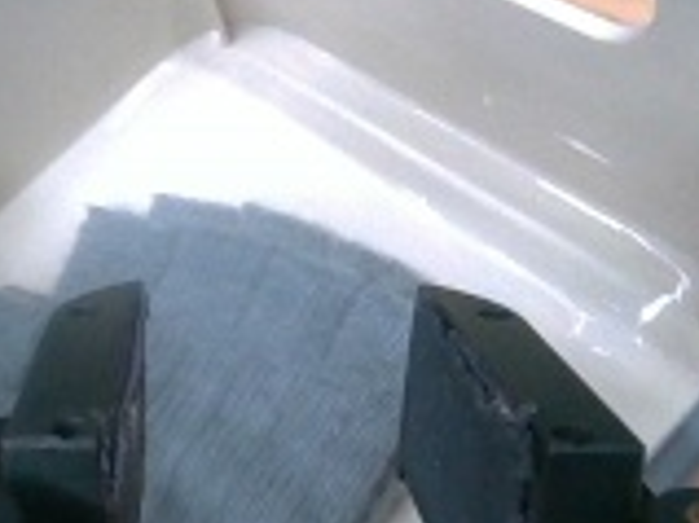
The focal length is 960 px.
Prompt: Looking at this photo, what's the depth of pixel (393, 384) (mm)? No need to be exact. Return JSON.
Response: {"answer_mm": 197}

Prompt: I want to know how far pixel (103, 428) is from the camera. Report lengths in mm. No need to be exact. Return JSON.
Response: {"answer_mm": 73}

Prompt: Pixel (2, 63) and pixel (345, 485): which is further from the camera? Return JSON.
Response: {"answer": "pixel (2, 63)"}

